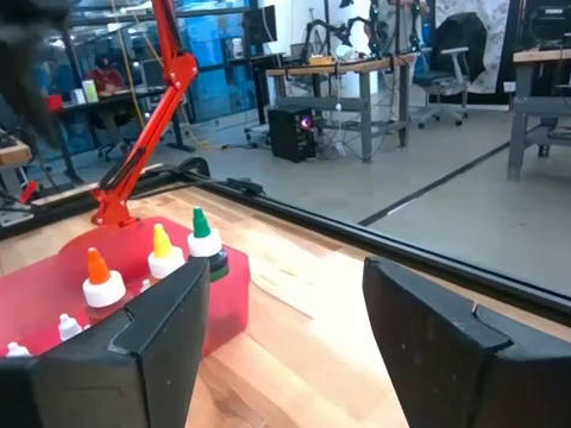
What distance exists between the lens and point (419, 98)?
174.71 inches

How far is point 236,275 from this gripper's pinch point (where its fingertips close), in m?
0.23

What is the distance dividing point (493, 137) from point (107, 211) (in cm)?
385.5

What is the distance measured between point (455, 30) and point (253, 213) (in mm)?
4150

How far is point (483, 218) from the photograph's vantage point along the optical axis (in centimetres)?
222.7

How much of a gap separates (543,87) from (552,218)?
3.211 ft

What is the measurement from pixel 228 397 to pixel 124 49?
380.9 centimetres

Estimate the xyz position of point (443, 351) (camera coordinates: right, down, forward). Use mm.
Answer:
(28, 25, 71)

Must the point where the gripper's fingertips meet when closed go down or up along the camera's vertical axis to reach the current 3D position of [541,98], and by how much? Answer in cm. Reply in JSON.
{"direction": "up", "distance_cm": 73.9}

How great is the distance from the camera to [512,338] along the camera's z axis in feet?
0.21

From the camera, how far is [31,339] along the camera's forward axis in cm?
36.1

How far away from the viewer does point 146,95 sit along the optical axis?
3.53 m

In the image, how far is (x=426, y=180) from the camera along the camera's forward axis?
9.304 ft

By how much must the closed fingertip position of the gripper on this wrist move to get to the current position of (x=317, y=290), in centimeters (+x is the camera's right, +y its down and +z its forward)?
(2.9, 6.0, 29.2)

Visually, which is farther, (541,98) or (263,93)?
(263,93)

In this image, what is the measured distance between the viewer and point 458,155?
327.3 cm

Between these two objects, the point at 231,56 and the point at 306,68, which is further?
the point at 231,56

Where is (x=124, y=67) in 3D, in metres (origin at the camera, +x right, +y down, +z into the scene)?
(-1.494, -1.361, 3.471)

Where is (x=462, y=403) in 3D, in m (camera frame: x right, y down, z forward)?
(0.029, 0.032, 0.067)

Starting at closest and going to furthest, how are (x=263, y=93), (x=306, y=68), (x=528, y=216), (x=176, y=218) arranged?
(x=176, y=218) < (x=528, y=216) < (x=306, y=68) < (x=263, y=93)

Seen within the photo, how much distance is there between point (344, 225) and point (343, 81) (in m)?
3.26

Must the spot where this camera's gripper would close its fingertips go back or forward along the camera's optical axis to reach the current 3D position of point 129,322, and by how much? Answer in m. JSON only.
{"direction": "back", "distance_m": 0.043}

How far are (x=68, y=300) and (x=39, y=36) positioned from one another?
0.901 feet

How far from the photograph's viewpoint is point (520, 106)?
8.462ft

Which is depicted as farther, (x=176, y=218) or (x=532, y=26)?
(x=532, y=26)

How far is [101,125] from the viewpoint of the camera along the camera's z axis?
3.53 m

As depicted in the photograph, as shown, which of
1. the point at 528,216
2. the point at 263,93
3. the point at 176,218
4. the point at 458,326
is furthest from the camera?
the point at 263,93
